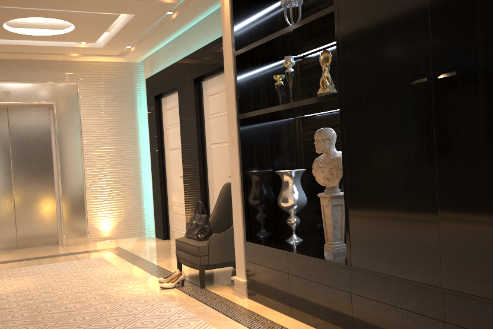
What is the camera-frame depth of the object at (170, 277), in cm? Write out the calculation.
Edge pixels: (158, 282), (181, 271)
Physical span across the view ≈ 22.4 cm
Span in the image = √((181 − 158)² + (282 − 271)²) = 25 px
Focal length ≈ 530 px
Distance from the camera = focal length × physical span ÷ span in the image = 530 × 22.4 ÷ 25 = 474.9 cm
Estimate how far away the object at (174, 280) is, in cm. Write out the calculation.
Edge pixels: (160, 283), (185, 277)
Physical span across the view ≈ 22.4 cm
Span in the image = √((185 − 160)² + (283 − 277)²) = 26 px
Distance from the camera = focal length × physical span ÷ span in the image = 530 × 22.4 ÷ 26 = 456.6 cm
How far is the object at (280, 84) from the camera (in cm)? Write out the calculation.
Edge pixels: (285, 56), (281, 104)
Physical span across the view ≈ 33.9 cm
Span in the image = √((285 − 281)² + (104 − 56)²) = 48 px
Distance from the camera = focal length × physical span ÷ span in the image = 530 × 33.9 ÷ 48 = 374.3 cm
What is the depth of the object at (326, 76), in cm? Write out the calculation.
Edge pixels: (323, 50), (330, 93)
Physical span across the view ≈ 27.2 cm
Span in the image = √((330 − 323)² + (93 − 50)²) = 44 px
Distance from the camera = focal length × physical span ÷ span in the image = 530 × 27.2 ÷ 44 = 327.6 cm
